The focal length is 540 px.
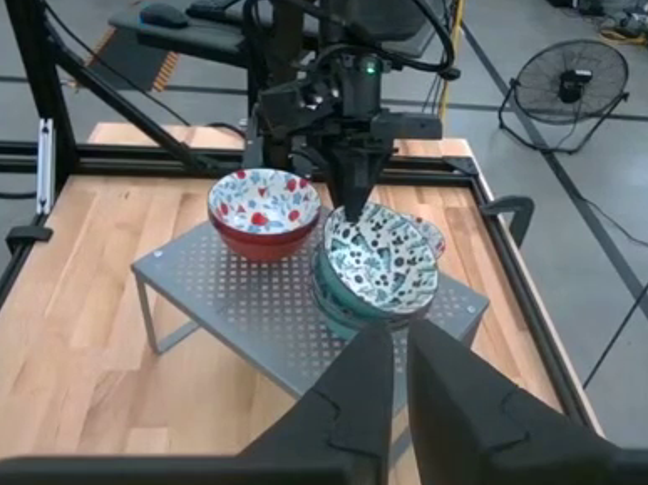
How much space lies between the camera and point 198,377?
65.7cm

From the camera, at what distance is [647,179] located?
2.68m

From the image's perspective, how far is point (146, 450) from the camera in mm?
582

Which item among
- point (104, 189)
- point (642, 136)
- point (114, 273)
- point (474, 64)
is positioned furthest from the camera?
point (474, 64)

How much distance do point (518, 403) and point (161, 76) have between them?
3175 mm

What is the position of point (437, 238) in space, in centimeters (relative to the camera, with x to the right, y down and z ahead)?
(17.7, -0.6, 83.3)

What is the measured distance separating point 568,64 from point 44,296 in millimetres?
2691

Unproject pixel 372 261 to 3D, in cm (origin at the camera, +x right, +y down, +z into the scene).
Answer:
(4.6, 1.8, 50.5)

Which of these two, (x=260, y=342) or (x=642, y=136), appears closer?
(x=260, y=342)

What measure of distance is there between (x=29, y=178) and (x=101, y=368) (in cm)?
52.4

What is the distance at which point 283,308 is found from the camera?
21.91 inches

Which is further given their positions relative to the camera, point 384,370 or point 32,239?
point 32,239

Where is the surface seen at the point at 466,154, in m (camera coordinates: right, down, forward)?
(0.288, -0.177, 1.084)

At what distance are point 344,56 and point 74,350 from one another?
484 millimetres

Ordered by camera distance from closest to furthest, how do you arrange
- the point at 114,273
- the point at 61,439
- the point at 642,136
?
the point at 61,439 < the point at 114,273 < the point at 642,136

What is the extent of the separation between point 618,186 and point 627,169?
0.675 feet

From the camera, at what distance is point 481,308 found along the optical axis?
0.58 m

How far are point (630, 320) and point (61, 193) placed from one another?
1.89 metres

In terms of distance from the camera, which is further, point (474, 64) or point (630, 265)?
point (474, 64)

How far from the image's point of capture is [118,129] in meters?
1.04

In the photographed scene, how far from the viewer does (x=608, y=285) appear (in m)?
2.06

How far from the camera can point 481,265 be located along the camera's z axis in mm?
851

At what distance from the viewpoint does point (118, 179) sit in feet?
3.10
